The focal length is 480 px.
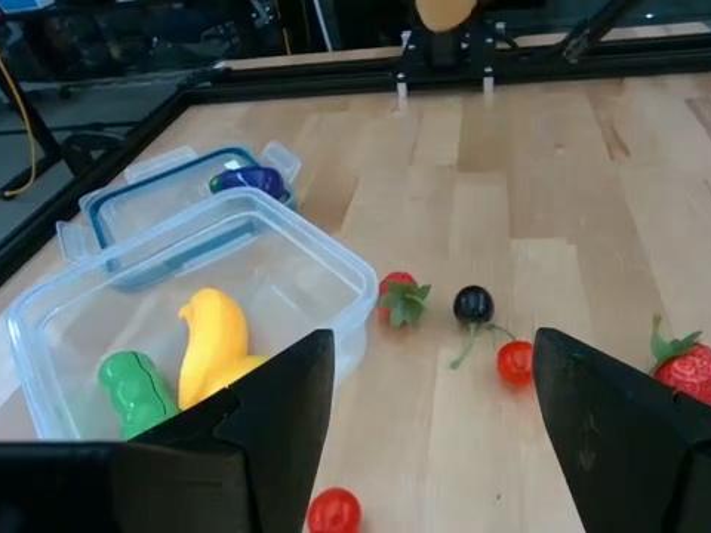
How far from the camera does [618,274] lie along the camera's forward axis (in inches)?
12.43

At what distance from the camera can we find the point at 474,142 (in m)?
0.482

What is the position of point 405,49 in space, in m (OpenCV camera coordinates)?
(0.066, -0.287, 0.632)

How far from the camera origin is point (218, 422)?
66 millimetres

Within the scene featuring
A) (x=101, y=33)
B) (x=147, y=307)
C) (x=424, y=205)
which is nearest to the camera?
(x=147, y=307)

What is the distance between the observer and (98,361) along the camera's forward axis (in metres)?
0.339

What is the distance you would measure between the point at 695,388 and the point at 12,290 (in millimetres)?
495

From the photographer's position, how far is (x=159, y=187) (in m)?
0.507

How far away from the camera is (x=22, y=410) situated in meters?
0.318

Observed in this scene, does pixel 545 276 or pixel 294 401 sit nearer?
pixel 294 401

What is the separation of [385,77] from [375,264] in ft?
1.128

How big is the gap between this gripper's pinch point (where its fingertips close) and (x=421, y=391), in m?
0.176

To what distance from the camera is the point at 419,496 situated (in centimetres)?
23.0

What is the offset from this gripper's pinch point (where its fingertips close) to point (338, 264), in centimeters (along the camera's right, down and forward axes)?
(-2.8, -2.1, 17.0)

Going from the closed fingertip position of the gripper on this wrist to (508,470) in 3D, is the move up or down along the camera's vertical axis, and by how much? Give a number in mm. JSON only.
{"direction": "down", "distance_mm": 81}

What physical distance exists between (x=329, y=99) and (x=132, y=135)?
0.788 feet

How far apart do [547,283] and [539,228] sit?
6.2 cm

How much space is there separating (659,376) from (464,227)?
0.606ft

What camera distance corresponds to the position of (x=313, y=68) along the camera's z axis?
67.8 cm

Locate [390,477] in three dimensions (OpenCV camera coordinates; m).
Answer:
(0.018, 0.107, 0.241)

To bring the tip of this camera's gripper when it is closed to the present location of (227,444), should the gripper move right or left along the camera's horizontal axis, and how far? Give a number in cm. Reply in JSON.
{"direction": "left", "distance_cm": 3.5}

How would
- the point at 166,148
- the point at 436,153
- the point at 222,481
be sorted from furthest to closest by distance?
the point at 166,148 > the point at 436,153 > the point at 222,481

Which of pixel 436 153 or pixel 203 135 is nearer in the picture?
pixel 436 153

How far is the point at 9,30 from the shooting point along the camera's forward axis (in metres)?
3.267

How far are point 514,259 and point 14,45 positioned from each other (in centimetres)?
407.8

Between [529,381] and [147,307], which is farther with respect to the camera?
[147,307]

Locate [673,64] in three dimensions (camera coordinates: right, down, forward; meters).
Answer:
(0.371, -0.236, 0.531)
